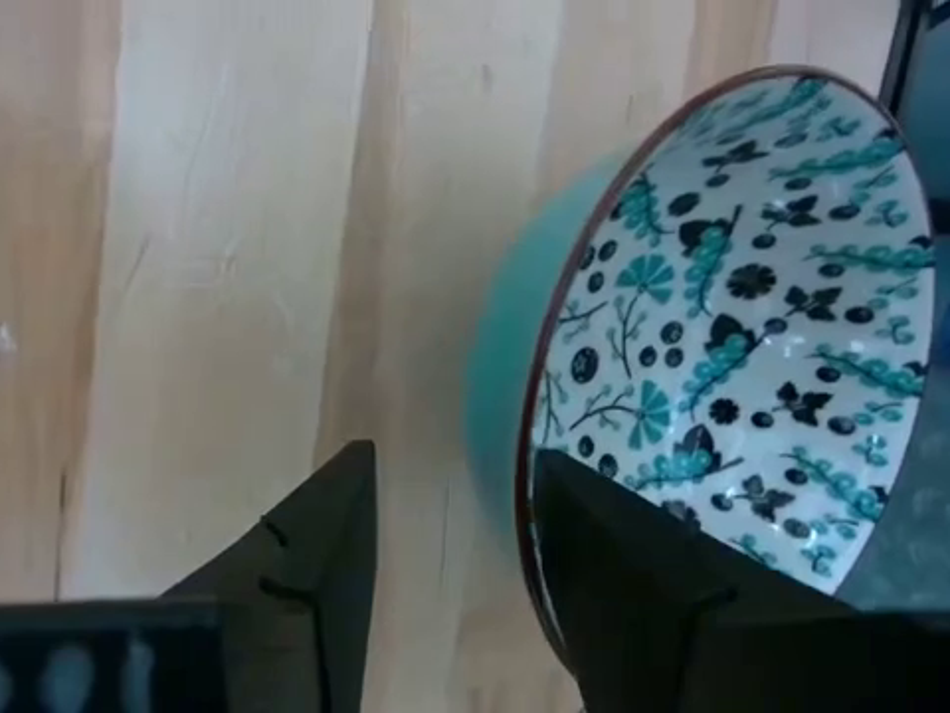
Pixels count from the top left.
<question>How far does the teal-patterned white ceramic mini bowl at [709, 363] sit to either side of the jaws?</question>
<answer>right by 66 millimetres</answer>
<question>How far must the end effector move forward until its tips are level with the teal-patterned white ceramic mini bowl?</question>
<answer>55 millimetres</answer>
